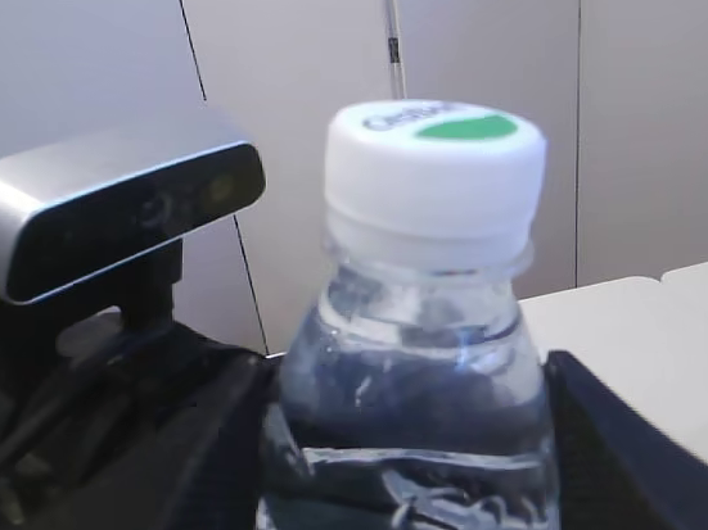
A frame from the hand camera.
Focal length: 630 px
### How far is the bottle from the end effector fingertips?
Options: 1.8 inches | 1.0 inches
1.0 inches

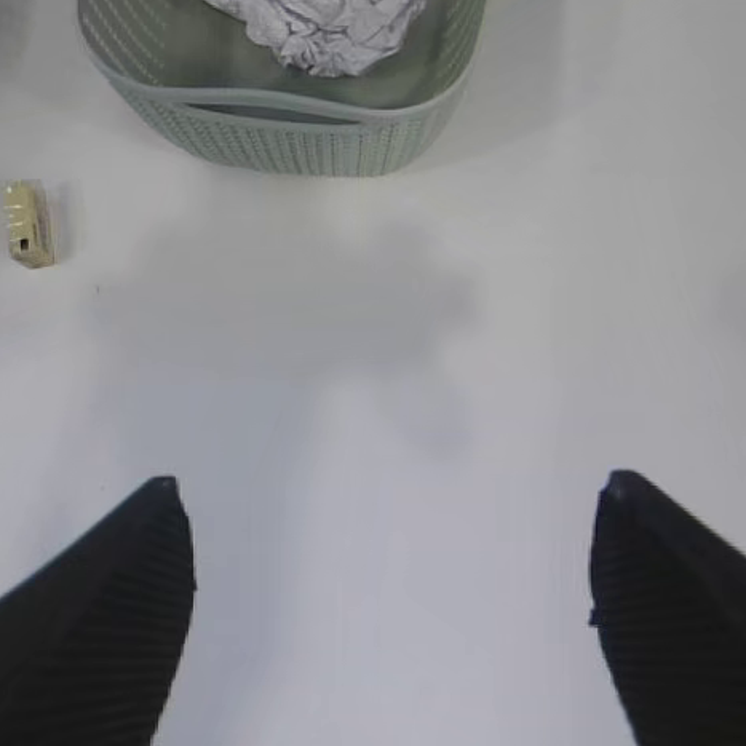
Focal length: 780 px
### How far is the small yellow eraser from the end effector fingertips?
Options: 10.9 inches | 5.1 inches
10.9 inches

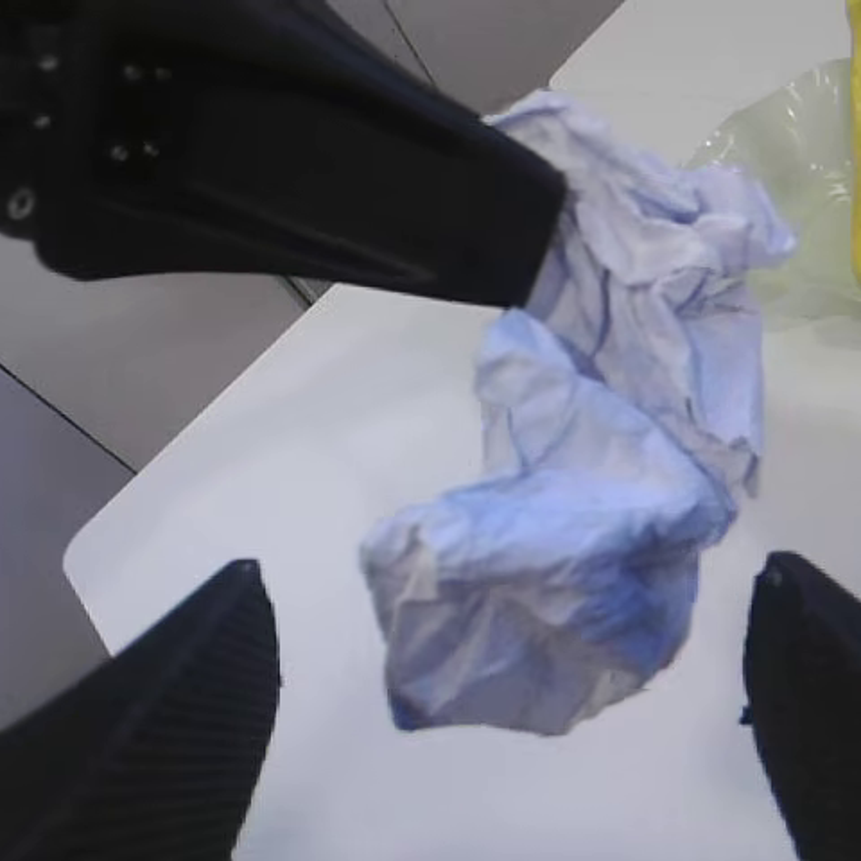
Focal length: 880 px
### How far is the white waste paper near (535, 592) from the end effector fingertips?
Options: 2.8 inches | 0.8 inches | 1.5 inches | 5.5 inches
0.8 inches

